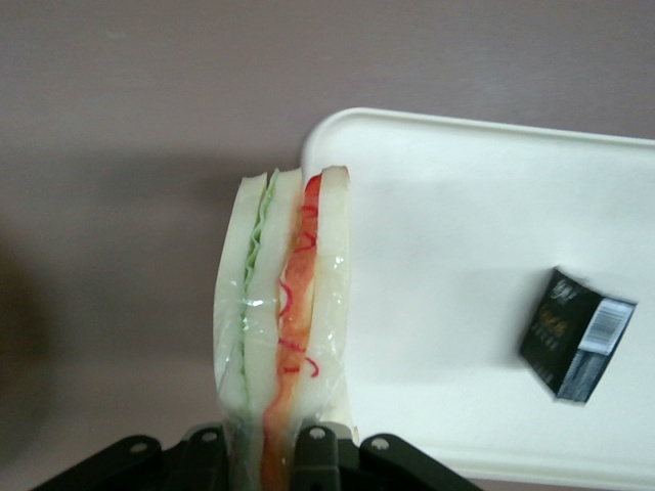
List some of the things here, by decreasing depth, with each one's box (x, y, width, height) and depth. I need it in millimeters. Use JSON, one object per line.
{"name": "white tray", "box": [302, 109, 353, 381], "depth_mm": 274}
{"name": "small black box", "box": [520, 268, 117, 134], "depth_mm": 247}

